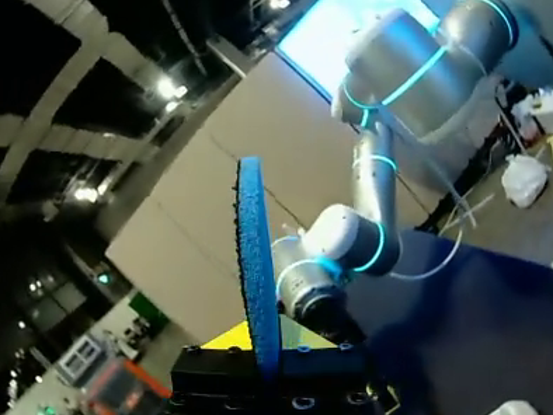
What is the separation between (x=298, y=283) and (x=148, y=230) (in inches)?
89.43

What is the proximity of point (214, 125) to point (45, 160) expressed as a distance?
4570 mm

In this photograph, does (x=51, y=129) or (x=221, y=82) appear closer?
(x=51, y=129)

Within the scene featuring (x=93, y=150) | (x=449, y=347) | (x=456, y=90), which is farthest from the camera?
(x=93, y=150)

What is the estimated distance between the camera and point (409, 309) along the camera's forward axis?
69.4cm

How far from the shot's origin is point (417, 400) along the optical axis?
17.48 inches

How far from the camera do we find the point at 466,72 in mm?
292

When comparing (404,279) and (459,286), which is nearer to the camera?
(459,286)

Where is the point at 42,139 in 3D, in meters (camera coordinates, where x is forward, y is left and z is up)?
(3.802, 3.975, 1.145)

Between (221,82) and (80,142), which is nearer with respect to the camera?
(80,142)

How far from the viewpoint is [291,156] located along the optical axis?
2.20m

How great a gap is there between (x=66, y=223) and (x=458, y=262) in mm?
8433

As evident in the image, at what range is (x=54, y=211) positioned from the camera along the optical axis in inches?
222.90

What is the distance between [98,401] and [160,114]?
599.8cm

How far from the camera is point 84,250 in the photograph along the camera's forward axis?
6481 mm

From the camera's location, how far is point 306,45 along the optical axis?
1738mm

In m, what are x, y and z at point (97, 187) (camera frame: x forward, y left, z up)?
(6.648, 4.605, 0.511)

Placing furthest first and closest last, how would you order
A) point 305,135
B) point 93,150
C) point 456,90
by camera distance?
point 93,150 > point 305,135 > point 456,90

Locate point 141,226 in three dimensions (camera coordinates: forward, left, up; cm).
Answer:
(242.8, 119.4, -17.0)

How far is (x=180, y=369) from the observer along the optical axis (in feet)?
0.25

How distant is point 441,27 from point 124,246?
9.099 feet

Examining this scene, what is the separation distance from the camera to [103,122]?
203.63 inches

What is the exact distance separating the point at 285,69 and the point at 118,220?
670.5cm
